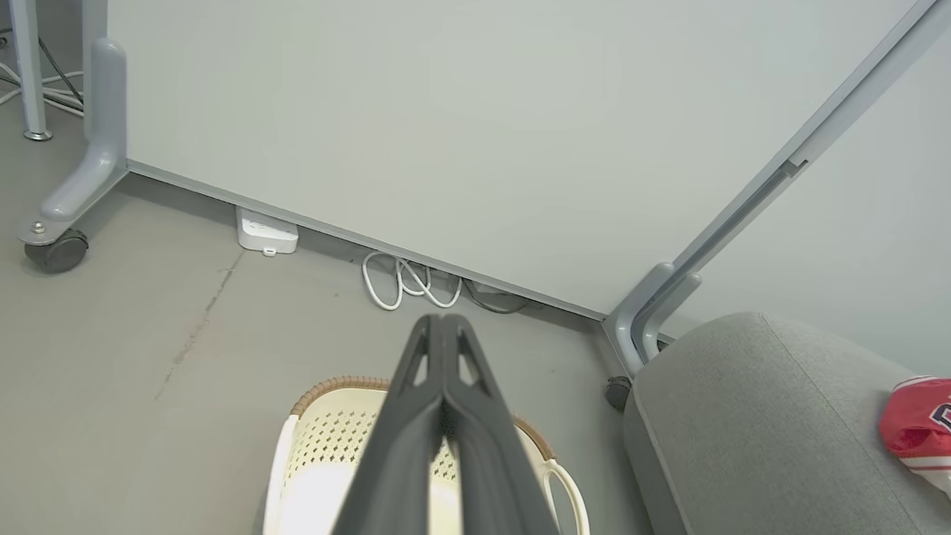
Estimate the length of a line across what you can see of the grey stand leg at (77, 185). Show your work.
True size ≈ 27.6 cm
Opposite edges: (45, 267), (125, 68)
Apparent size = √((125 − 45)² + (267 − 68)²) = 214 px
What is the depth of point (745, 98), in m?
0.64
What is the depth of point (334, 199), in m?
0.71
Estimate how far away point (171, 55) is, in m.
0.56
